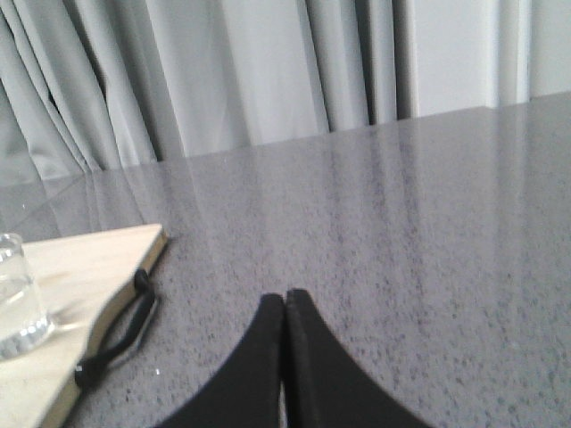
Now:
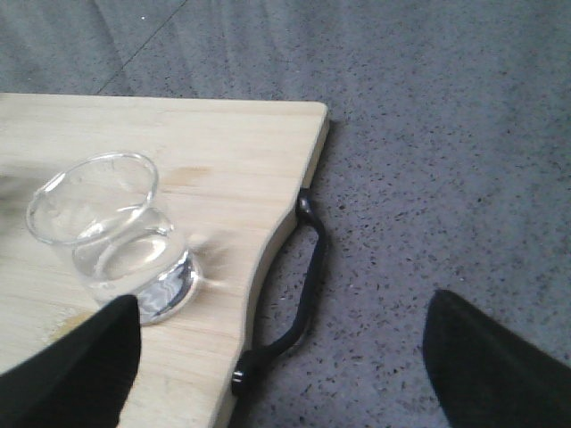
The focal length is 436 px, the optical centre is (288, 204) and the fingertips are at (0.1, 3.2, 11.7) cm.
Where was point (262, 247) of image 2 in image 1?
[105, 302]
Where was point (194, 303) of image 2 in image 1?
[49, 340]
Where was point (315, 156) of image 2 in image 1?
[153, 253]
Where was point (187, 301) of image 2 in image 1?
[44, 340]
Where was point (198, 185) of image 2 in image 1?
[59, 282]
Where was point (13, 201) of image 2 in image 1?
out of view
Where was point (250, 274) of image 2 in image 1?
[94, 317]
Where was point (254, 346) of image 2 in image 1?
[95, 356]
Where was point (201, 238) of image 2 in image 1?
[58, 307]
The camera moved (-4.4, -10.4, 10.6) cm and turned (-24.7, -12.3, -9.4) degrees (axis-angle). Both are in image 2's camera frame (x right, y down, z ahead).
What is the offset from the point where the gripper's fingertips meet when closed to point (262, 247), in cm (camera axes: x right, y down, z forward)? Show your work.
Same point in image 1: (105, 302)
Lens distortion: small
Without the rotation = (105, 302) rotated by (24.7, 12.3, 9.4) degrees = (210, 89)
Shift in y = 89 − 247 = -158 px
Pixels from centre = 89 − 204 = -115 px
Depth = (focal length × move down − pixels from centre × move ahead) / shift = (436 × (-10.4) − (-115) × 10.6) / (-158) = (-4534.4 − (-1219)) / (-158) = -3315.4 / (-158) = 21.0 cm
Right of the camera = (x − centre x) × depth / focal length = (262 − 288) × 21.0 / 436 = -1.3 cm
Down from the camera = (y − centre y) × depth / focal length = (247 − 204) × 21.0 / 436 = 2.1 cm
From the fingertips = (right, down, depth) − fingertips = (-1.3, 2.1, 21.0) − (0.1, 3.2, 11.7) = (-1.4, -1.1, 9.3) cm
Is that point where the fingertips would close? no
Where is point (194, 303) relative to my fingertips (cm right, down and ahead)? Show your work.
Same point in image 1: (49, 340)
Lens distortion: small
Without the rotation = (49, 340) rotated by (24.7, 12.3, 9.4) degrees = (161, 115)
Shift in y = 115 − 303 = -188 px
Pixels from centre = 115 − 204 = -89 px
Depth = (focal length × move down − pixels from centre × move ahead) / shift = (436 × (-10.4) − (-89) × 10.6) / (-188) = (-4534.4 − (-943.4)) / (-188) = -3591 / (-188) = 19.1 cm
Right of the camera = (x − centre x) × depth / focal length = (194 − 288) × 19.1 / 436 = -4.1 cm
Down from the camera = (y − centre y) × depth / focal length = (303 − 204) × 19.1 / 436 = 4.3 cm
From the fingertips = (right, down, depth) − fingertips = (-4.1, 4.3, 19.1) − (0.1, 3.2, 11.7) = (-4.2, 1.1, 7.4) cm
Is that point where the fingertips would close? no
